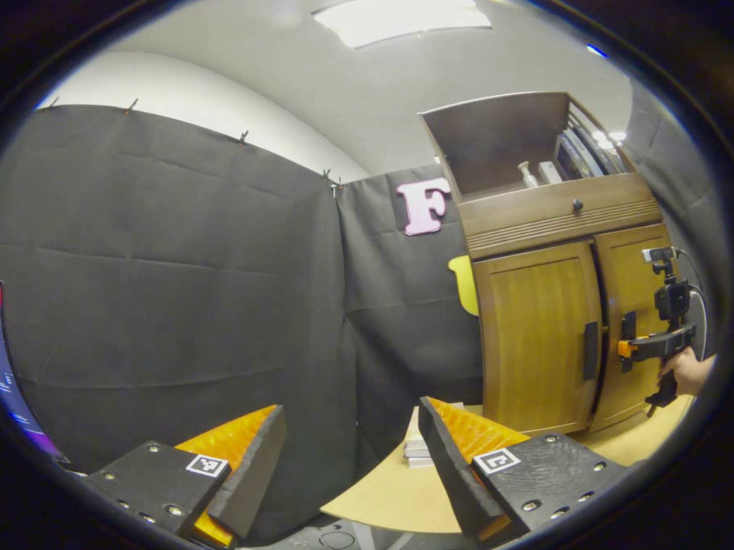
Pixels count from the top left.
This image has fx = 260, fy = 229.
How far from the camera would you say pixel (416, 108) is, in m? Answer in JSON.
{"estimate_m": 2.092}
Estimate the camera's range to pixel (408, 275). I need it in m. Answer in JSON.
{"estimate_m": 1.181}
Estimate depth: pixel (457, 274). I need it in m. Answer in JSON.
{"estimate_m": 1.112}
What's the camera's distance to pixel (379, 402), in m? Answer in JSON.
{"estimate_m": 1.056}
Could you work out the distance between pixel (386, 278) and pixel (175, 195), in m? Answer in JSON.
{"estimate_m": 0.964}
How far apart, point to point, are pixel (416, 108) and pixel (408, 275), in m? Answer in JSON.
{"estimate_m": 2.197}
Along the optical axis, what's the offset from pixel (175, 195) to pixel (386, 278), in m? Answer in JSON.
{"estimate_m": 0.600}
